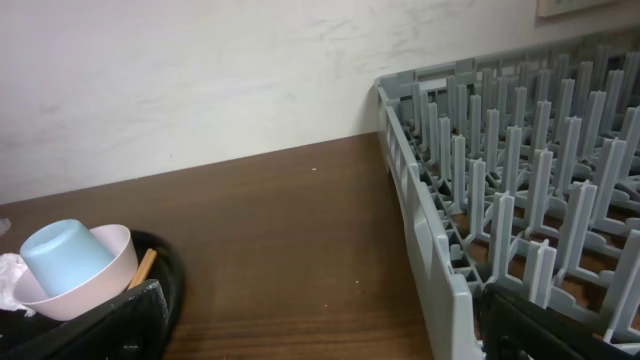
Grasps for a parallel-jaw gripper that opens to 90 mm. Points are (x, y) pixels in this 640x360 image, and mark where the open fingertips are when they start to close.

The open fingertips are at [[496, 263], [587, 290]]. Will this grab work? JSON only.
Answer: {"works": true}

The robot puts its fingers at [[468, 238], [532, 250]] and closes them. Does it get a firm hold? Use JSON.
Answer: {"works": false, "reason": "misses"}

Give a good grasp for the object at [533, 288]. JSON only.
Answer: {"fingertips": [[506, 268], [573, 285]]}

